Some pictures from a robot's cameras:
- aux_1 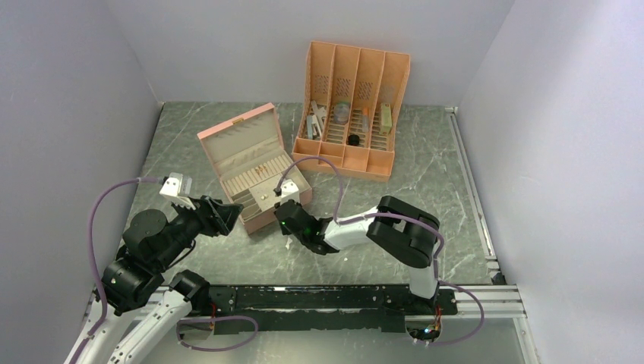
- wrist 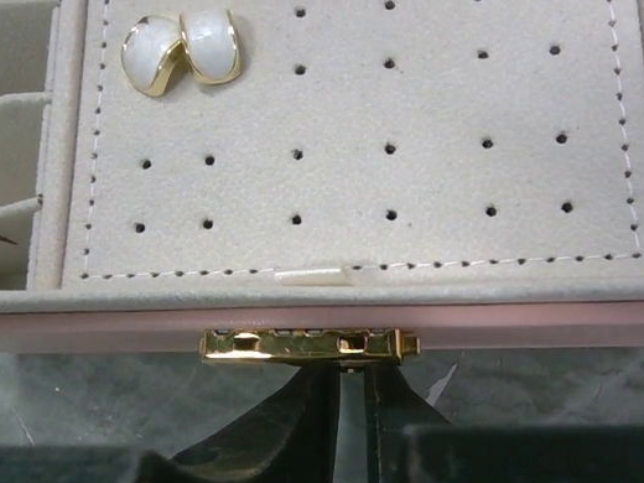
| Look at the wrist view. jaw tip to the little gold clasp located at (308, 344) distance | 6 centimetres |
